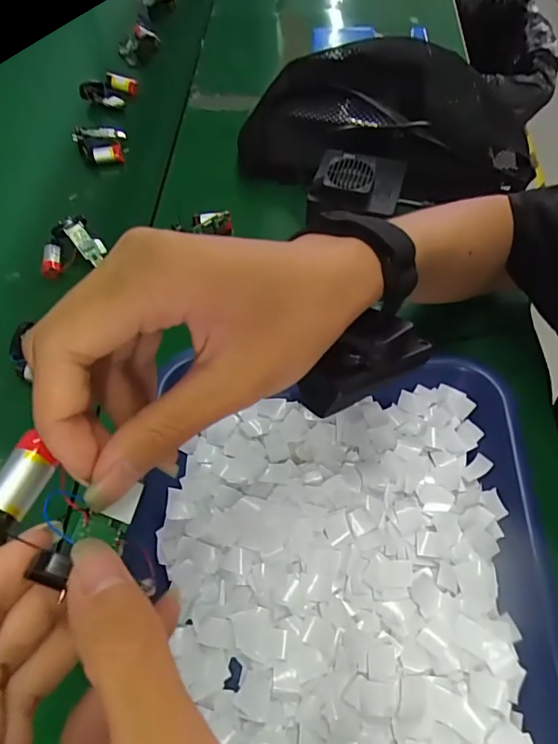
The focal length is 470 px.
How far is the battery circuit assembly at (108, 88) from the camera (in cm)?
54.4
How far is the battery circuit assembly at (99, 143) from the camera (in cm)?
50.2
